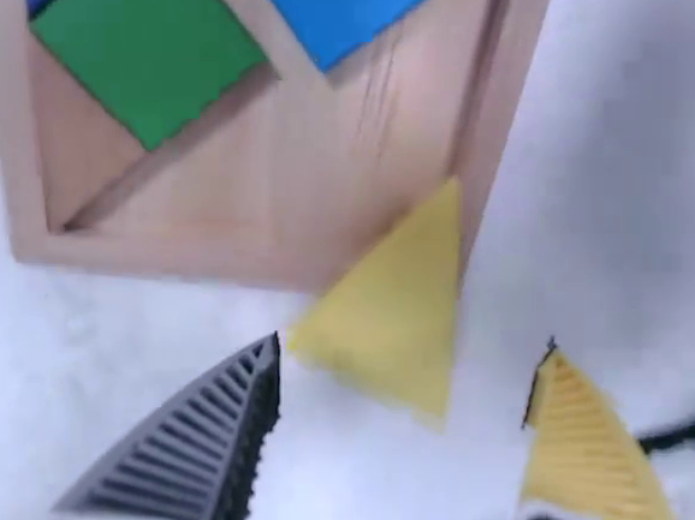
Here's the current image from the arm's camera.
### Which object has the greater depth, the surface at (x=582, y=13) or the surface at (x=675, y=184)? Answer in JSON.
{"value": "surface at (x=675, y=184)"}

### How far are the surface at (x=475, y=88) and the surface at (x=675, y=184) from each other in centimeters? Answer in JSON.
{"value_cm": 6.5}

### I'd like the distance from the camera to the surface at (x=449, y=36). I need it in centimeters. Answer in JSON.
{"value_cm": 12.9}

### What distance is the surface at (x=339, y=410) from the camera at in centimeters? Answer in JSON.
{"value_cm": 18.7}

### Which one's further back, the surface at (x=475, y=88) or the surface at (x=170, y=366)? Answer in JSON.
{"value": "surface at (x=170, y=366)"}

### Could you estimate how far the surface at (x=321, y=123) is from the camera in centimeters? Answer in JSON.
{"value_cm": 13.8}

